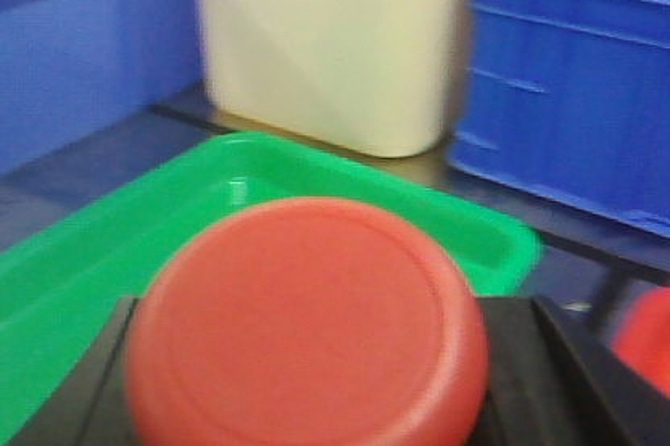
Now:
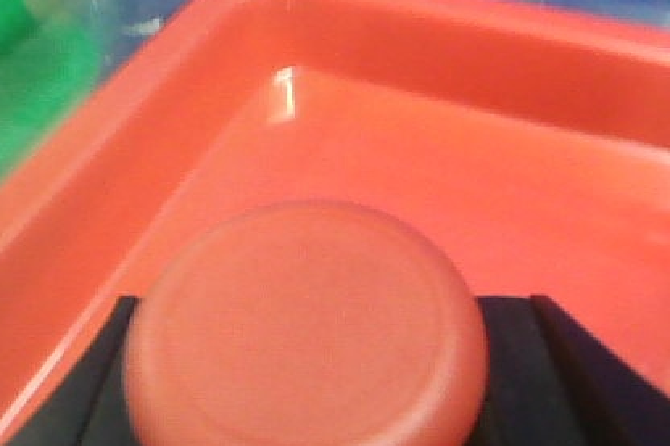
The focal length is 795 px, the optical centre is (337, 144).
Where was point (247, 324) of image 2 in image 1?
moved
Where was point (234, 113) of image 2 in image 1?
[666, 376]
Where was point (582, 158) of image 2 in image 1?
out of view
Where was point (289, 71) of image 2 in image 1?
out of view
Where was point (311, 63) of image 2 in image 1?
out of view
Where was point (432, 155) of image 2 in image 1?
out of view
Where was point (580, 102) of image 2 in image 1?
out of view
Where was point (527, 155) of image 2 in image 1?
out of view
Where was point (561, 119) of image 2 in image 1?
out of view
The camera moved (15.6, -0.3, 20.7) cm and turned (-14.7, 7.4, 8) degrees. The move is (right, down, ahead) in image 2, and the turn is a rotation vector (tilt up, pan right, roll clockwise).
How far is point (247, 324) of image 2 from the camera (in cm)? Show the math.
In image 1: it moved, so can't triangulate
Estimated depth: about 8.6 cm
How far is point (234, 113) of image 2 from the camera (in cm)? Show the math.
In image 1: (666, 376)
Lens distortion: small
Without the rotation = (666, 376) rotated by (14.7, -7.4, -8) degrees = (555, 124)
Shift in x = 555 - 234 = 321 px
Pixels from centre = 555 - 337 = 218 px
Depth = (focal length * move right - pixels from centre * move ahead) / shift = (795 * 15.6 - 218 * 20.7) / 321 = (12402 - 4512.6) / 321 = 7889.4 / 321 = 24.6 cm
